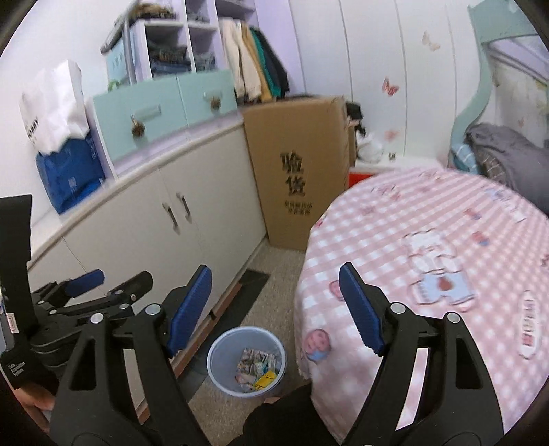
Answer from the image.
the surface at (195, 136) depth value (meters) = 0.826
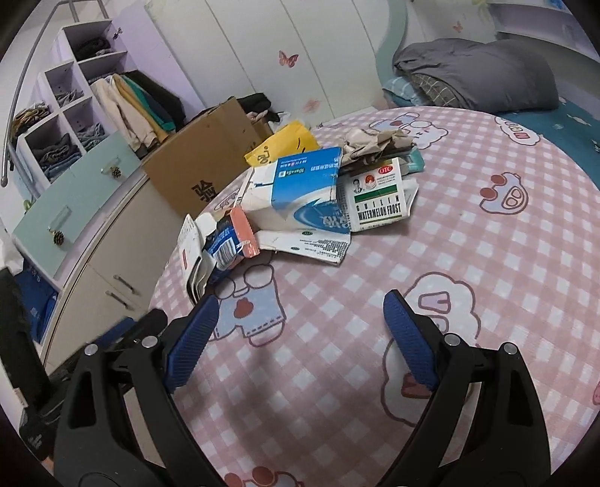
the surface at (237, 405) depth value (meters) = 0.121
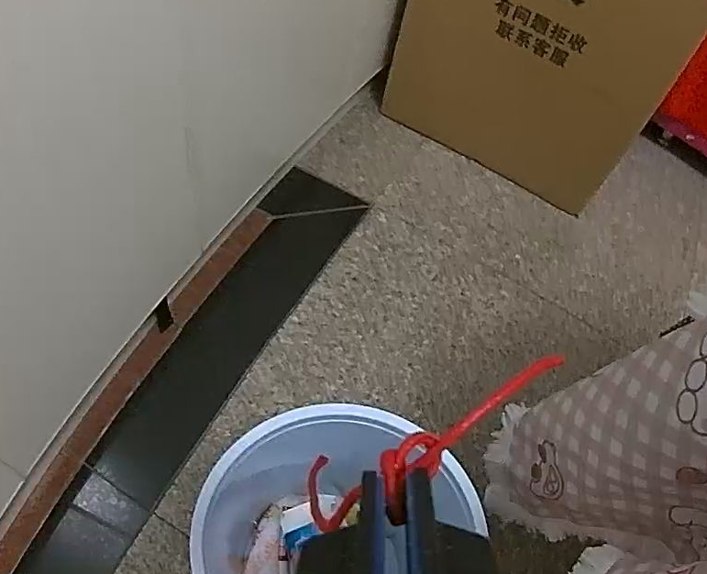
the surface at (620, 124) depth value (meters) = 0.819
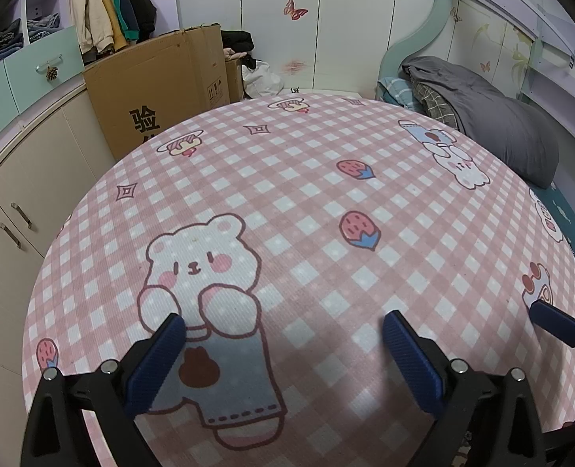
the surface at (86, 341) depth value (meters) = 0.096
